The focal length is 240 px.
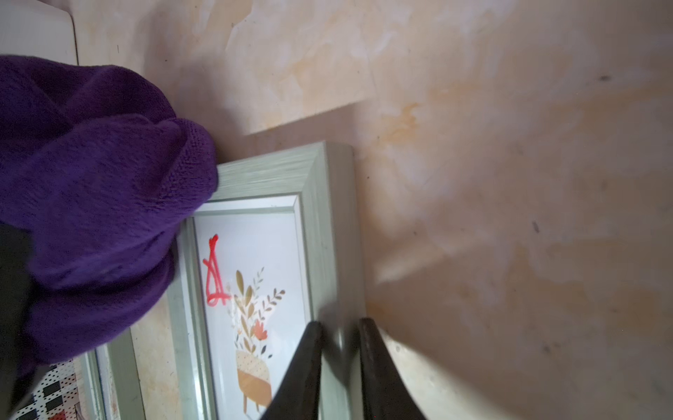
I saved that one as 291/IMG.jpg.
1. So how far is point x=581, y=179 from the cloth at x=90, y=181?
173 mm
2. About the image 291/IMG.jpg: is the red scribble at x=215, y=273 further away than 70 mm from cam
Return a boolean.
true
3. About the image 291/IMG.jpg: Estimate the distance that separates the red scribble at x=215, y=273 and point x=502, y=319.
151 mm
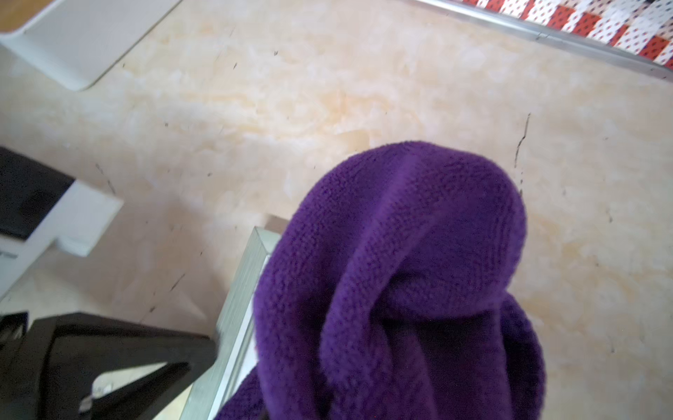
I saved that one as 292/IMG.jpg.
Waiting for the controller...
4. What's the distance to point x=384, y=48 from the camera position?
285 mm
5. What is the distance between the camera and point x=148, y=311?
195 mm
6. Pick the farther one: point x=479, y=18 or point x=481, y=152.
point x=479, y=18
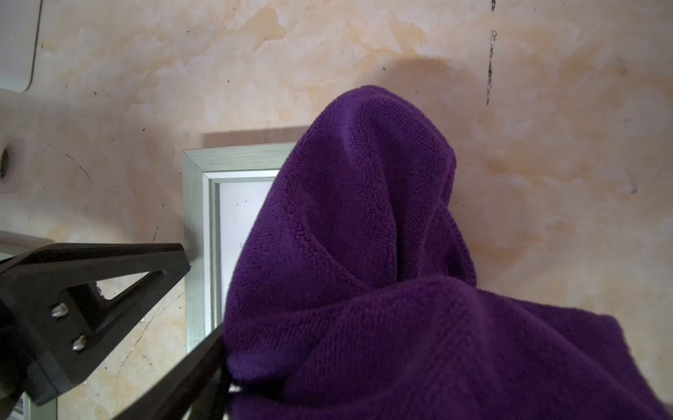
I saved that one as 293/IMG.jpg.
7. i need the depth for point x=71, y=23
252 mm
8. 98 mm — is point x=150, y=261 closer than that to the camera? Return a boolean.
false
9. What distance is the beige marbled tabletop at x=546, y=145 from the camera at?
141 mm
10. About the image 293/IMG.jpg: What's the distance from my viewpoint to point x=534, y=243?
144 mm
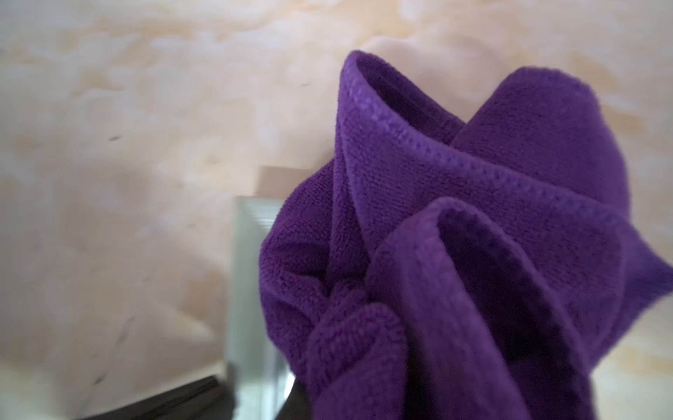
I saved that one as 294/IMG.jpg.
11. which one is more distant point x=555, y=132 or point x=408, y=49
point x=408, y=49
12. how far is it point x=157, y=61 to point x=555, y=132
183 mm
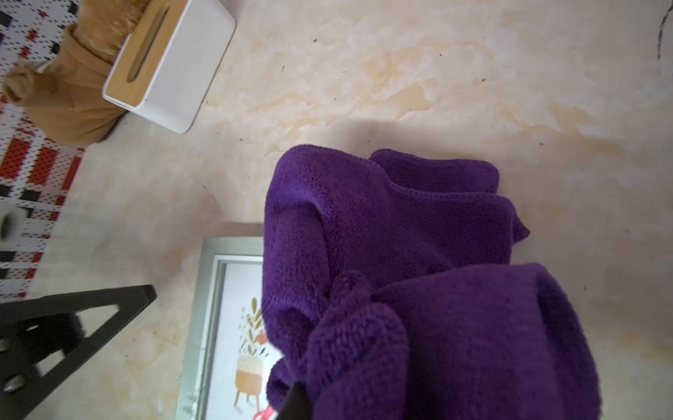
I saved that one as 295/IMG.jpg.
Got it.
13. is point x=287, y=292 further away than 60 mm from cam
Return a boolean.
true
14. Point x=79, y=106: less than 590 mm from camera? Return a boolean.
true
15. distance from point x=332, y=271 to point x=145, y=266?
337 mm
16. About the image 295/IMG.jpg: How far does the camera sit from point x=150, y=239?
320 mm
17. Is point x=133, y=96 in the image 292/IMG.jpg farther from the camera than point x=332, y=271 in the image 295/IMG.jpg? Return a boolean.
true
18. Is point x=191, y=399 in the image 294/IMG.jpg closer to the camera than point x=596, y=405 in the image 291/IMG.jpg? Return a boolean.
false
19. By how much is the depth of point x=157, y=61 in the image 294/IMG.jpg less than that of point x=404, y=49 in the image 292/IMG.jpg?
160 mm
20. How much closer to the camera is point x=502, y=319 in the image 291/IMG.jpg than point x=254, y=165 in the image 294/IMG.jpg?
43 mm
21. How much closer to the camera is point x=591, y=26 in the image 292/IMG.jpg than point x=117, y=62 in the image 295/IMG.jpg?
50 mm
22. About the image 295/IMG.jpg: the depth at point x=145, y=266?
311 mm
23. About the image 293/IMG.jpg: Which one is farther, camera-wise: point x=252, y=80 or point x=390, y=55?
point x=252, y=80
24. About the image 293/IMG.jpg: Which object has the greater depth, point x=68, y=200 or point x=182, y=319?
point x=68, y=200
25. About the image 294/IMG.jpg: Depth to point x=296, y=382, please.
77 mm
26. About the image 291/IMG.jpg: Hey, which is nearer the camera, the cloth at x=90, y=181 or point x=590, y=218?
point x=590, y=218
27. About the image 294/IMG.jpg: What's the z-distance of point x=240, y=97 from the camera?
122 mm
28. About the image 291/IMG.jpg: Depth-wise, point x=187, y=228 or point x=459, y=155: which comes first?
point x=459, y=155
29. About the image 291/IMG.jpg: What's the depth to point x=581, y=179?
66 mm
